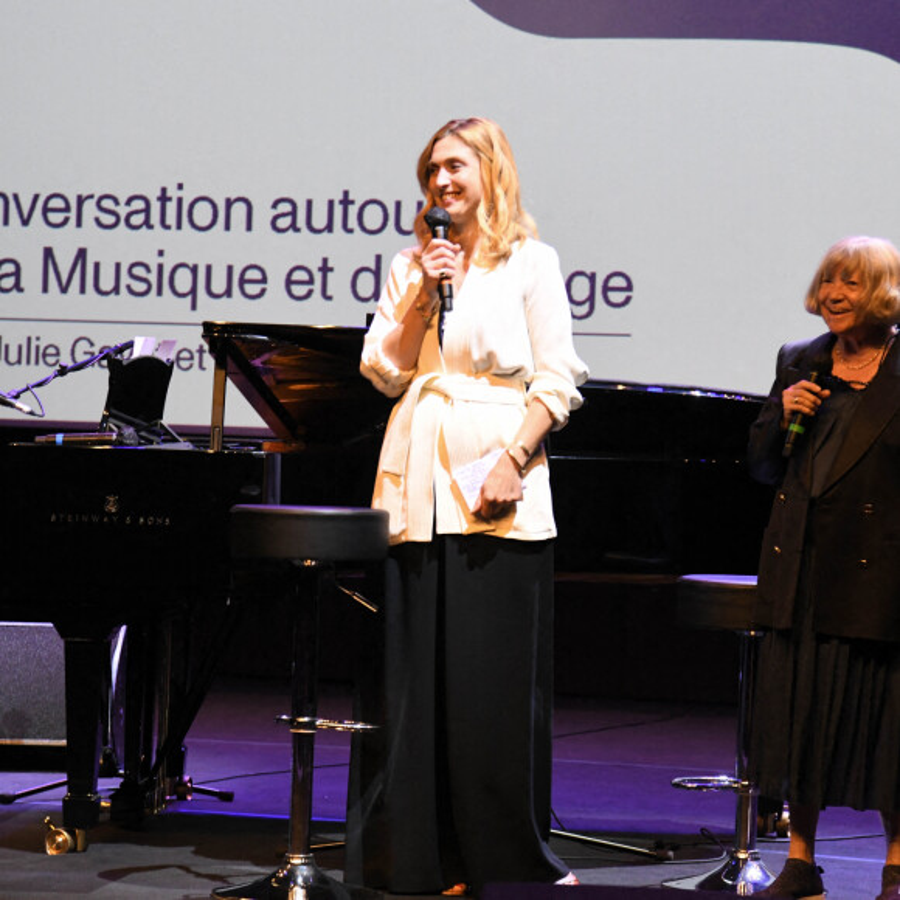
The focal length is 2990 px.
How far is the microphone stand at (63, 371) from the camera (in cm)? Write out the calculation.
Opposite edges: (0, 406), (133, 347)
Real span ~ 38.3 cm
Apparent span = sqrt((133 - 0)**2 + (406 - 347)**2) = 145 px
Depth = focal length * real span / apparent span = 2990 * 38.3 / 145 = 789.8 cm
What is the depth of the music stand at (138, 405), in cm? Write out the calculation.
Opposite edges: (139, 356), (138, 444)
Real span ~ 23.6 cm
Apparent span = sqrt((139 - 138)**2 + (444 - 356)**2) = 88 px
Depth = focal length * real span / apparent span = 2990 * 23.6 / 88 = 801.9 cm
